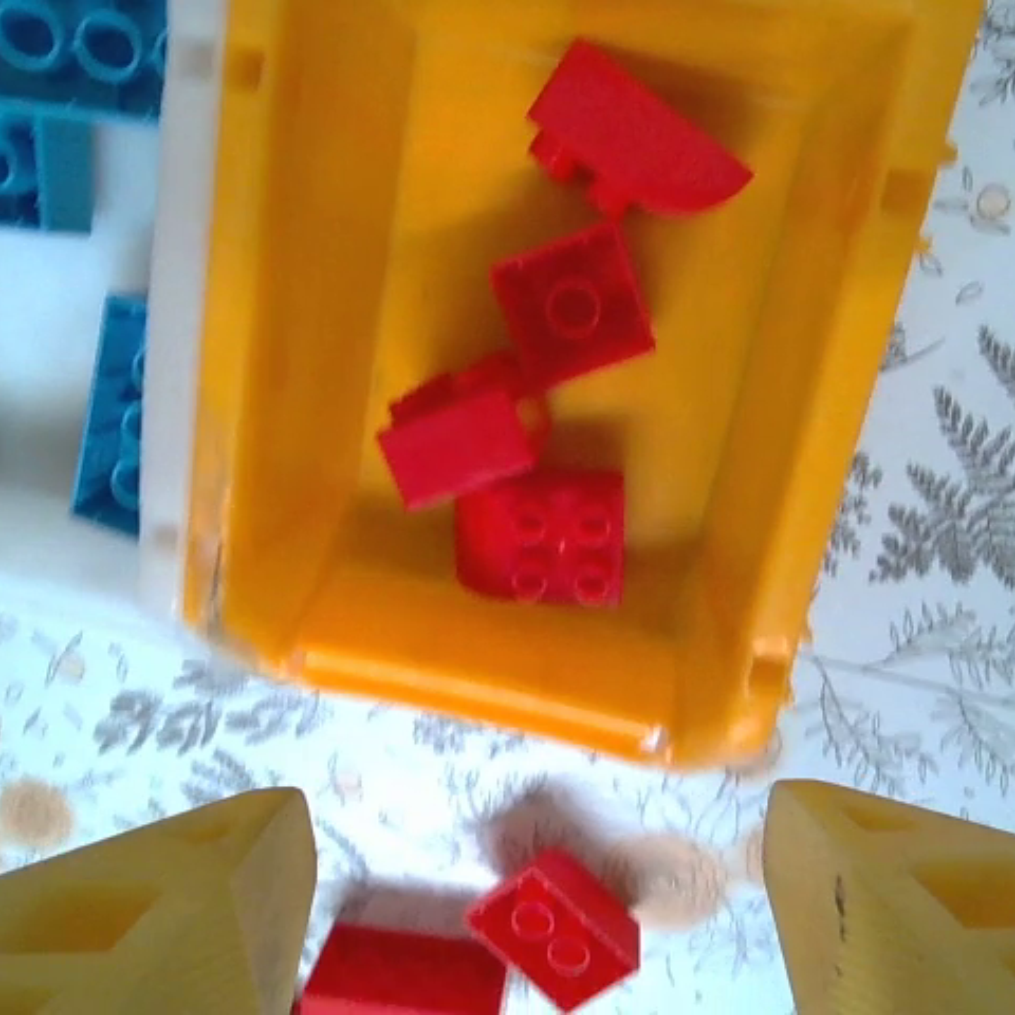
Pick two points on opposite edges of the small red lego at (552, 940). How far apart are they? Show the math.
Real size ~ 3.6 cm
Edges: (522, 971), (605, 888)
Size in the image = sqrt((605 - 522)**2 + (971 - 888)**2) = 117 px
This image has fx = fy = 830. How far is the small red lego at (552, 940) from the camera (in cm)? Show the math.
Depth = focal length * real size / size in the image = 830 * 3.6 / 117 = 25.5 cm
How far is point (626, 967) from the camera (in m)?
0.249
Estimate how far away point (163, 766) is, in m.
0.279
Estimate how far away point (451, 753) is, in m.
0.263
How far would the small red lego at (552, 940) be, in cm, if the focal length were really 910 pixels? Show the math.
Depth = focal length * real size / size in the image = 910 * 3.6 / 117 = 28.0 cm
